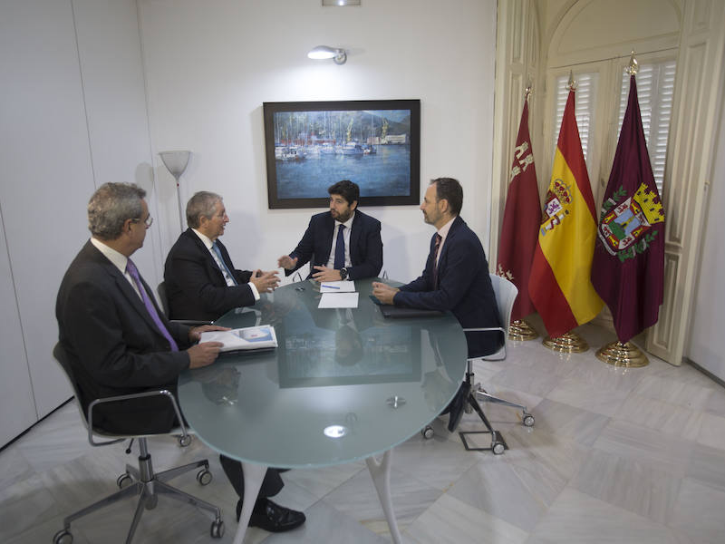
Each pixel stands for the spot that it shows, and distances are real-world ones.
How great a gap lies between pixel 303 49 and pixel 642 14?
281 cm

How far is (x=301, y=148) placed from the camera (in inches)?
175

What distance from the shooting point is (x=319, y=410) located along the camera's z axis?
1.51 m

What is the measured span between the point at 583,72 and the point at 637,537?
3.70 m

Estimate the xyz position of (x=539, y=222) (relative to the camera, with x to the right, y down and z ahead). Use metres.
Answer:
(1.53, -0.43, 4.14)

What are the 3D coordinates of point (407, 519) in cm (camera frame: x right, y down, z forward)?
(20, 112, 217)

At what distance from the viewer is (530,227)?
4114 millimetres

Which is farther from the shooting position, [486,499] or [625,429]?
[625,429]

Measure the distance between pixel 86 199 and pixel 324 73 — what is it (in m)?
2.31

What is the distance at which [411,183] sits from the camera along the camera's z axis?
4585mm

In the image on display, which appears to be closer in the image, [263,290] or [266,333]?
[266,333]

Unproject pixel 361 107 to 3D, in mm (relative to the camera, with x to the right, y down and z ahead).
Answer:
(-15, -1524, 4418)

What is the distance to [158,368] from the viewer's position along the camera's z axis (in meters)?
1.76

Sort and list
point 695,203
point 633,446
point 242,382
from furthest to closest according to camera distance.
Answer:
point 695,203 → point 633,446 → point 242,382

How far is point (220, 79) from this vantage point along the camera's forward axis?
14.3 ft

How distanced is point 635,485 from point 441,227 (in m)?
1.63

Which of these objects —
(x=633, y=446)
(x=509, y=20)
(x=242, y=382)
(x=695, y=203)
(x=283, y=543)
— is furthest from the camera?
(x=509, y=20)

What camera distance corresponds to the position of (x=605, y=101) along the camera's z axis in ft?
13.5

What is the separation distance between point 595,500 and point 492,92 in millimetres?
3510

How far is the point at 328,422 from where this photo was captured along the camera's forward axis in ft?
4.72

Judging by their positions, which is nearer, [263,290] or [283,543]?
[283,543]

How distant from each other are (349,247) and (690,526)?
8.42 feet

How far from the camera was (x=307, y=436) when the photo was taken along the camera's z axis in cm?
137
